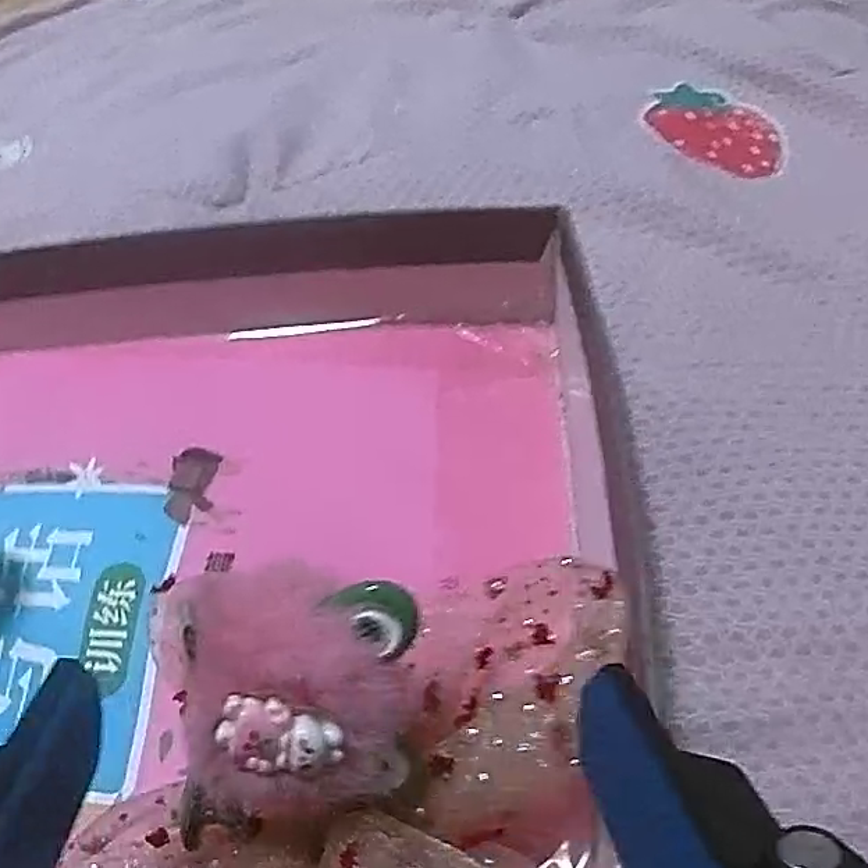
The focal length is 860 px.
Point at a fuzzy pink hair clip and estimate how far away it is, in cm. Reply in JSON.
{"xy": [295, 682], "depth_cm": 12.1}
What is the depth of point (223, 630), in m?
0.125
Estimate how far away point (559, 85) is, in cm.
33.1
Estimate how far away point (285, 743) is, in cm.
11.9
